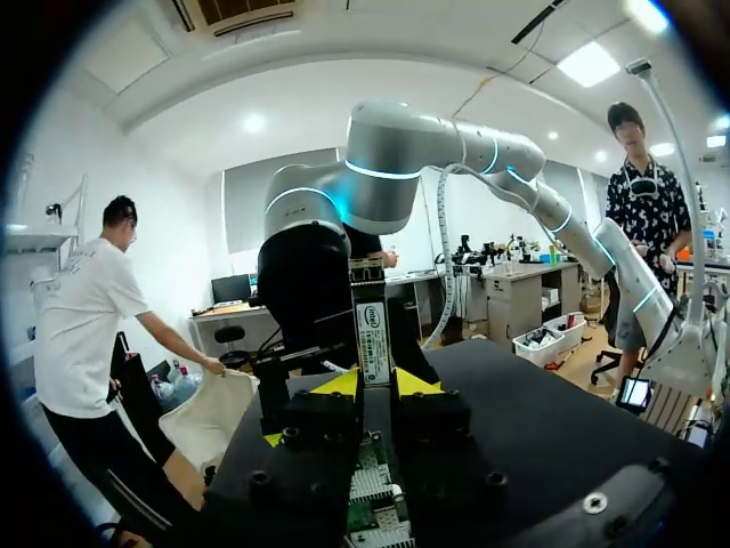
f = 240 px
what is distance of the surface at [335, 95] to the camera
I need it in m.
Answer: 1.71 meters.
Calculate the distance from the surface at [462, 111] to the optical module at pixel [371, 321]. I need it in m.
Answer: 2.87 meters.
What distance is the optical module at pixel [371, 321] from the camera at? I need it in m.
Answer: 0.10 meters.
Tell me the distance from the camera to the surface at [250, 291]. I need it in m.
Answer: 2.70 meters.
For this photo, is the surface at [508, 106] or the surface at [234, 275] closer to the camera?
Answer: The surface at [508, 106].
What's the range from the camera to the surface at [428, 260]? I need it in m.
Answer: 3.00 meters.
